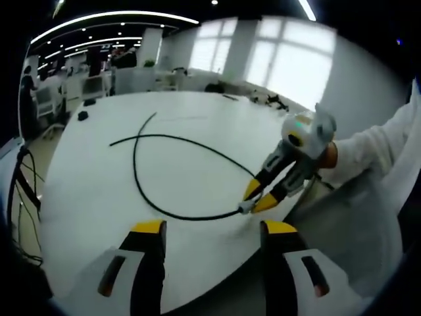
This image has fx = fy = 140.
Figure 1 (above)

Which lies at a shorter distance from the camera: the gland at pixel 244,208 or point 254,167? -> It looks like the gland at pixel 244,208 is nearer.
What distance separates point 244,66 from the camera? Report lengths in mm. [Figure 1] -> Estimated at 2406 mm.
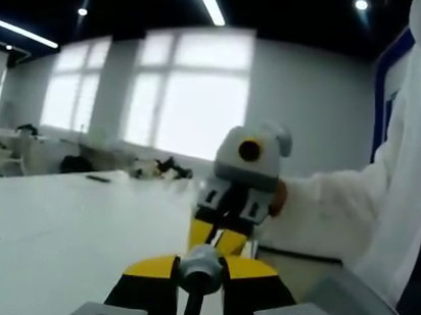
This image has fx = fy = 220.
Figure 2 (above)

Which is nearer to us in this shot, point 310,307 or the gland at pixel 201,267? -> The nearer one is point 310,307.
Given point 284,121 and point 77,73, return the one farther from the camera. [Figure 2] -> Point 77,73 is the more distant one.
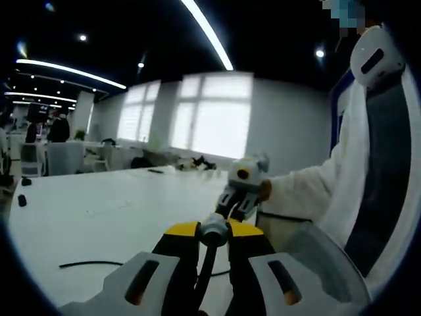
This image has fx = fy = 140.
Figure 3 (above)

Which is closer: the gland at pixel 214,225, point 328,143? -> It's the gland at pixel 214,225.
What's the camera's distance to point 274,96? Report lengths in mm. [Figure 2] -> About 2335 mm.
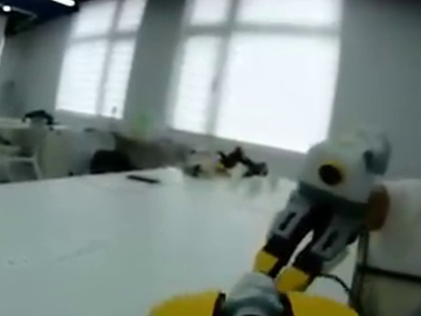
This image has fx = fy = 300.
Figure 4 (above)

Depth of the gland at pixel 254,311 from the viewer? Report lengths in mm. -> It's about 90 mm away.
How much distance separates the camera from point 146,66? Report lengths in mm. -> Estimated at 3153 mm.
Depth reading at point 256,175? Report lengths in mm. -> Point 256,175 sits about 2028 mm away.
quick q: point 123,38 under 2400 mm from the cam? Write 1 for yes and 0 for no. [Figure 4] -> 0
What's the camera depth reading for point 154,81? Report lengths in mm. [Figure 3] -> The depth is 3013 mm.
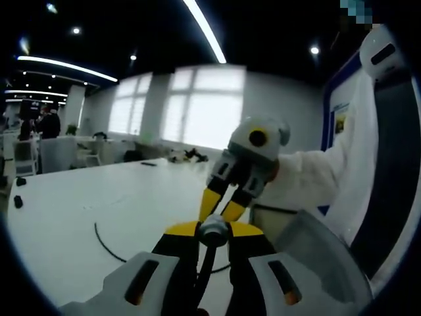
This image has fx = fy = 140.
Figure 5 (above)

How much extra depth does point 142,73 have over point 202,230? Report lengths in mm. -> 2719 mm, approximately.
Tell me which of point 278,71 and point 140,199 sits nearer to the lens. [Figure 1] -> Point 140,199 is closer.
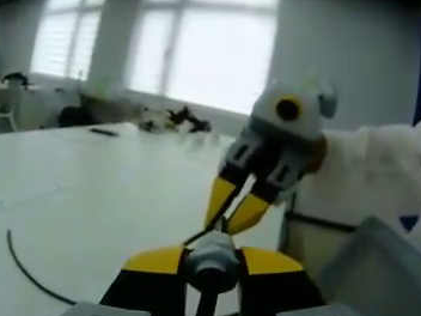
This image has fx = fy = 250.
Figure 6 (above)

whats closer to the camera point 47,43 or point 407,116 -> That would be point 407,116.
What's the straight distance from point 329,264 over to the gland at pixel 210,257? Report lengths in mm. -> They're about 308 mm apart.
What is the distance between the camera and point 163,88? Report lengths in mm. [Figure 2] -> I'd say 2642 mm.
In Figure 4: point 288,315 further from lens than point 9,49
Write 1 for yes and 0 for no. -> 0
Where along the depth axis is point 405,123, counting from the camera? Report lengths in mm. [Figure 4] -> Looks like 2004 mm.
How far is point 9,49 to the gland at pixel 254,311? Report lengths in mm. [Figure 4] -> roughly 6733 mm
